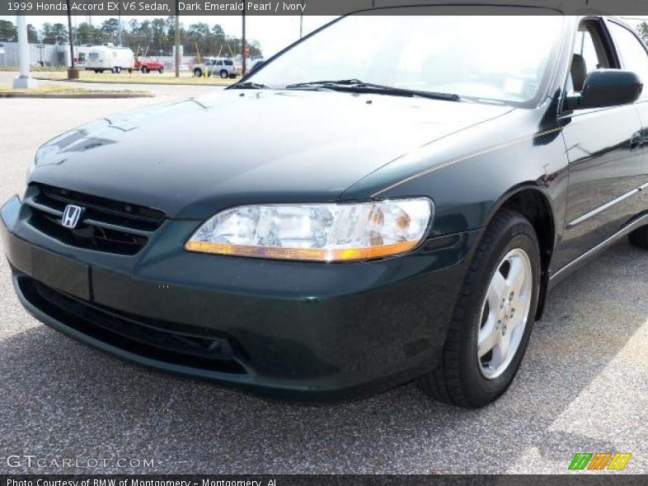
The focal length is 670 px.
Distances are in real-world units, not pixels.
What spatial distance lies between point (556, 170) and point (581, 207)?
40 cm

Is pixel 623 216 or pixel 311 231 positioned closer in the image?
pixel 311 231

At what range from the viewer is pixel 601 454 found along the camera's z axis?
2.21m

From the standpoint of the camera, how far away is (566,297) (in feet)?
12.3

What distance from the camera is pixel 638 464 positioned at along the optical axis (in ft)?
7.10

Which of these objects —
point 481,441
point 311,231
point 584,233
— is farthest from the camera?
point 584,233

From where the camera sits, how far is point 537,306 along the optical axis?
8.94 ft

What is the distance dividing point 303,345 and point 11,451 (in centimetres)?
102

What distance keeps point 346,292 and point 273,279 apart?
204 mm

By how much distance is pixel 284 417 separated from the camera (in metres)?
2.37

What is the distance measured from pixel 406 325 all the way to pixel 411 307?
0.19ft

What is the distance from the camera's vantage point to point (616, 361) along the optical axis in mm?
2928

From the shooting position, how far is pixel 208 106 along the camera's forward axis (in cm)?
294

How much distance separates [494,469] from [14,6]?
20917 mm

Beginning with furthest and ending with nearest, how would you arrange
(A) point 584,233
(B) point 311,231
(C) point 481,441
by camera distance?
(A) point 584,233, (C) point 481,441, (B) point 311,231

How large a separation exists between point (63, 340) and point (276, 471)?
1.30 metres

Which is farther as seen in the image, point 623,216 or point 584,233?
point 623,216

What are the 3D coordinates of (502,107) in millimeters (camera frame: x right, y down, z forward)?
(711, -540, 2660)

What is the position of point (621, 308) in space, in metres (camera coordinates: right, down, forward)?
(1.61, 0.35, 3.60)

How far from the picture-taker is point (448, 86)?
2.95 metres

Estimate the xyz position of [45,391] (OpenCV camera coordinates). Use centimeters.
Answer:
(-102, 55, 245)

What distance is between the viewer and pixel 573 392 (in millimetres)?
2620

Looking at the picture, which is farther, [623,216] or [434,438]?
[623,216]
